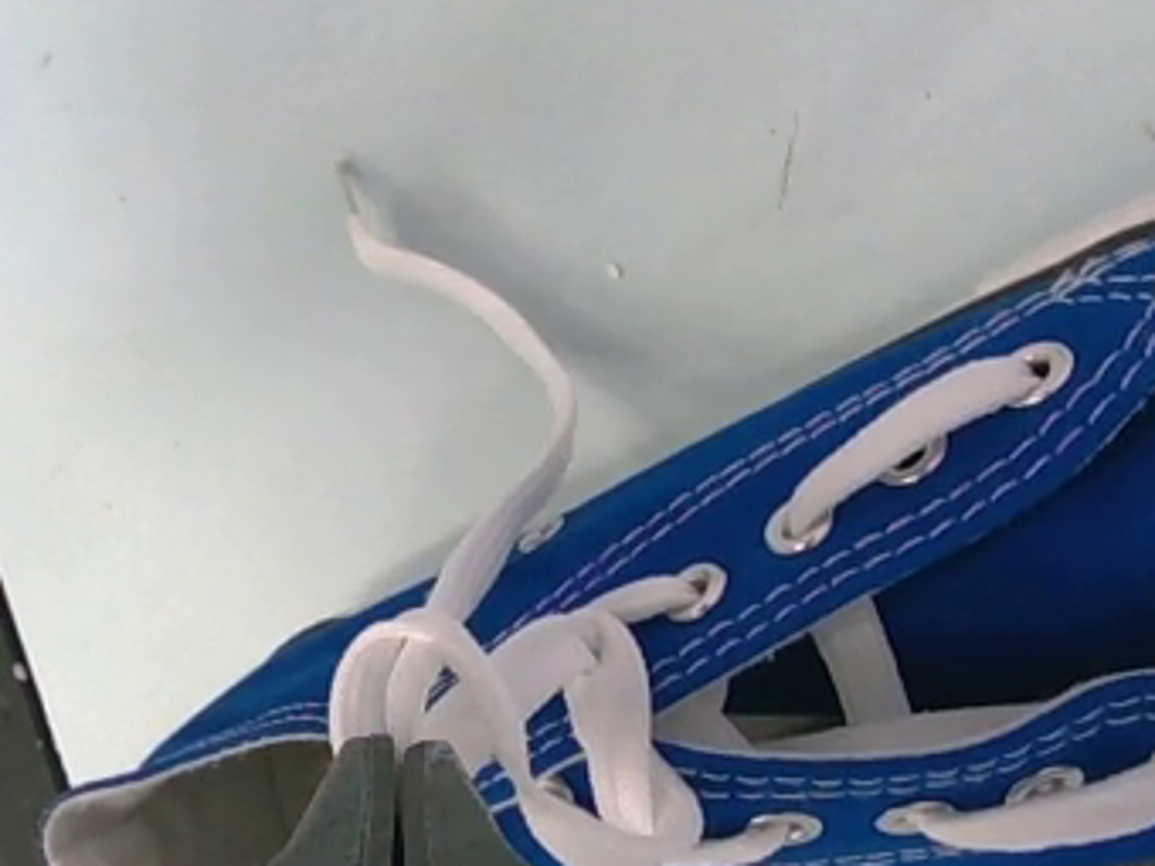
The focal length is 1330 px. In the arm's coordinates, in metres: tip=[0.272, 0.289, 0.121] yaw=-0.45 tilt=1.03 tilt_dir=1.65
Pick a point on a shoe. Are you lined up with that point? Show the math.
Shoe: at (1071, 606)
Spot straight below the gripper: (561, 729)
Offset right in the picture ≈ 0.054 m
Offset up in the picture ≈ 0.017 m
Picture right, in the arm's axes = (cos(yaw), sin(yaw)) = (cos(-0.45), sin(-0.45)) = (0.900, -0.435)
Picture up, in the arm's axes = (-sin(yaw), cos(yaw)) = (0.435, 0.900)
Move = offset right · picture right + offset up · picture up = 0.054 · (0.900, -0.435) + 0.017 · (0.435, 0.900) = (0.056, -0.008) m
Target = tip + move = (0.272, 0.289) + (0.056, -0.008) = (0.328, 0.281) m
Length of the move = √(0.056² + (-0.008)²) = 0.057 m
Lined up (within 0.02 m)? 0.057 ≥ 0.02, so no
